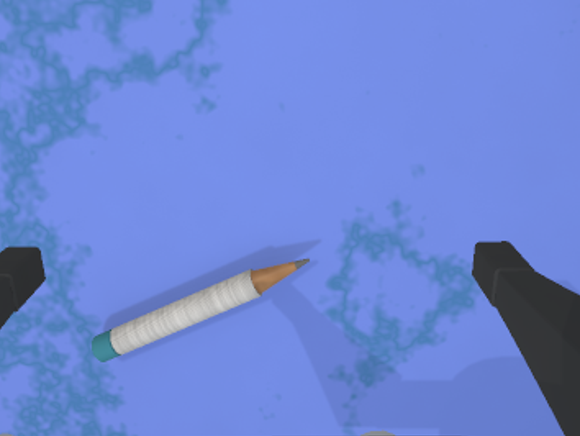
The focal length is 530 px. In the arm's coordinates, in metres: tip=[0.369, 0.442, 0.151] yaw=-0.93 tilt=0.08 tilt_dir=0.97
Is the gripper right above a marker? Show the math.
Marker: pixel (189, 310)
Where the gripper would land: (279, 169)
Offset right in the picture ≈ -0.040 m
Offset up in the picture ≈ -0.060 m
Picture right, in the arm's axes = (cos(yaw), sin(yaw)) = (cos(-0.93), sin(-0.93)) = (0.598, -0.802)
Picture up, in the arm's axes = (-sin(yaw), cos(yaw)) = (0.802, 0.598)
Move = offset right × picture right + offset up × picture up = -0.040 × (0.598, -0.802) + (-0.060) × (0.802, 0.598) = (-0.072, -0.004) m
Target = tip + move = (0.369, 0.442) + (-0.072, -0.004) = (0.297, 0.438) m
Distance to move = √((-0.072)² + (-0.004)²) = 0.072 m
Lined up (within 0.02 m)? 0.072 ≥ 0.02, so no
